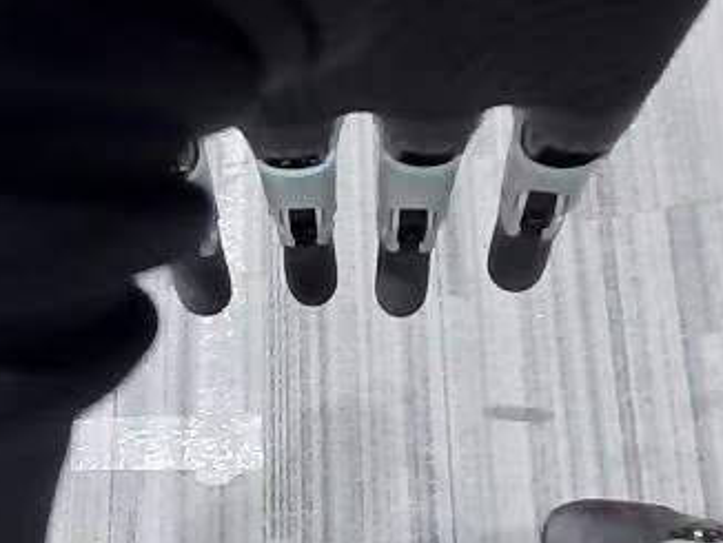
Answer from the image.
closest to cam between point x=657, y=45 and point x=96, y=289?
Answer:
The closer one is point x=96, y=289.
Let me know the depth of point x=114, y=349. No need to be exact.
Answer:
Roughly 0.07 m from the viewpoint.
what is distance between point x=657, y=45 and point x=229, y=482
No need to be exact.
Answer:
Approximately 0.61 m.
